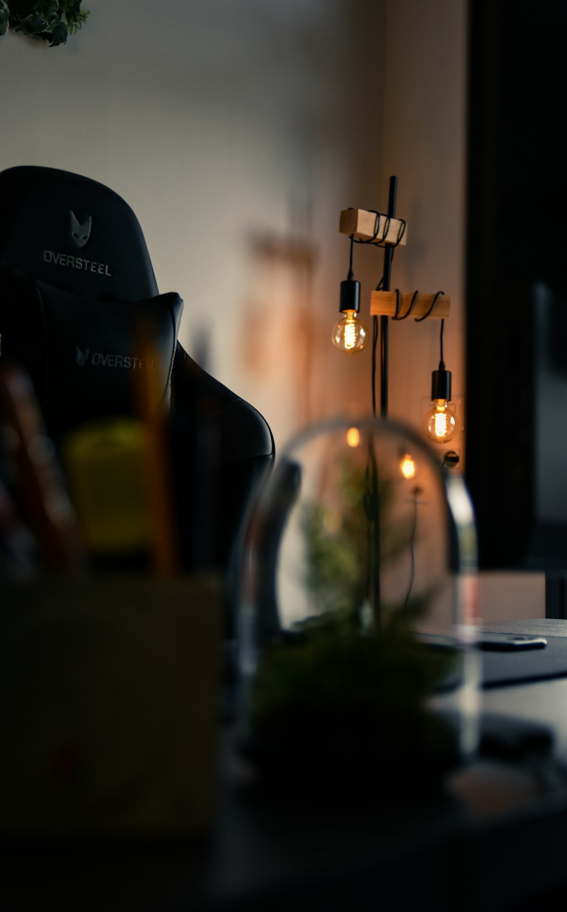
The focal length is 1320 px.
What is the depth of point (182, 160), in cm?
289.8
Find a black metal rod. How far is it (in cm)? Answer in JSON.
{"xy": [384, 318], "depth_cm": 300.2}
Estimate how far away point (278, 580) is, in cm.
131.6
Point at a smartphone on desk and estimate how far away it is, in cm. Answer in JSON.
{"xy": [510, 642], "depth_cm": 164.1}
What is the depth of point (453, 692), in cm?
128.9
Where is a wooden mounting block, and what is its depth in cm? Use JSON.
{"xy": [405, 302], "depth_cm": 290.2}
